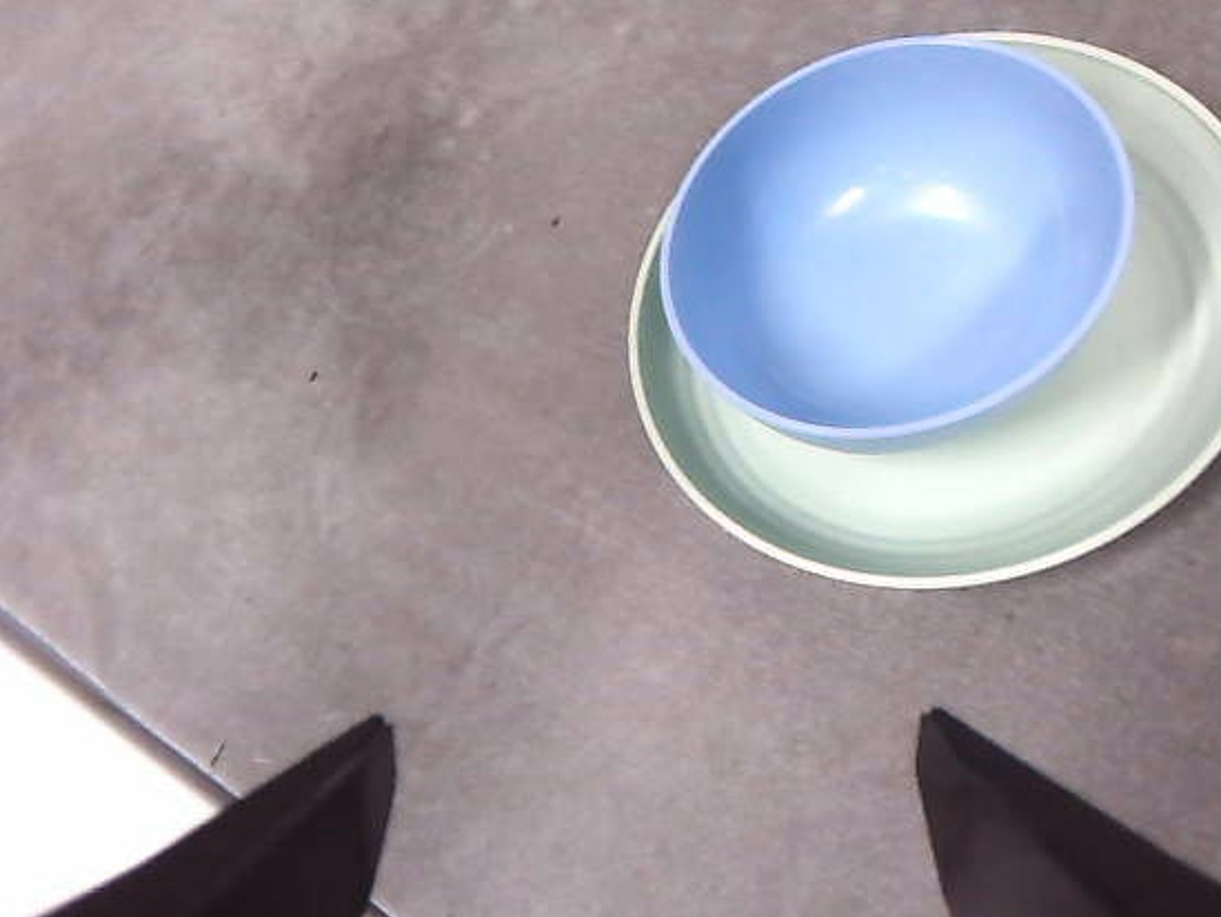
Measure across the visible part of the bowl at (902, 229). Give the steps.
True size ≈ 13.6 cm
Edge pixels: (680, 347), (1113, 131)
Size in pixels = √((1113 − 680)² + (347 − 131)²) = 484 px
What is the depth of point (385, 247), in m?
0.438
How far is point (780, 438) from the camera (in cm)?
34.3
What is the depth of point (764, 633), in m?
0.326
